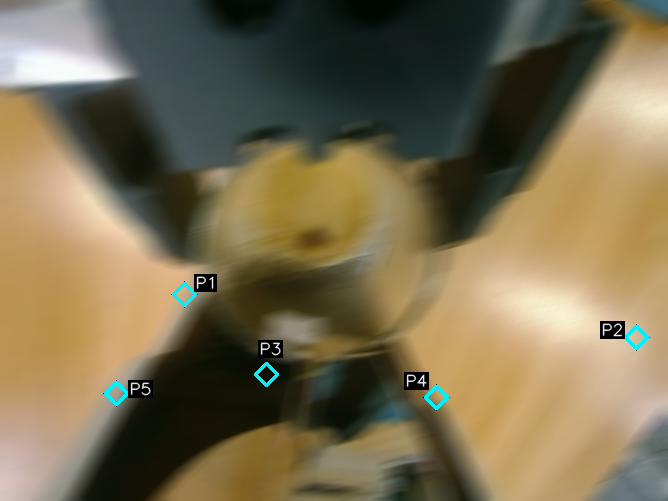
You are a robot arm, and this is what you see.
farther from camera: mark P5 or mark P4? That's mark P4.
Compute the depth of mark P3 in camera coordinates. Somewhere near 4 inches.
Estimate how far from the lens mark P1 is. Looks like 8 inches.
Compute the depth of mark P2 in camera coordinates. About 10 inches from the camera.
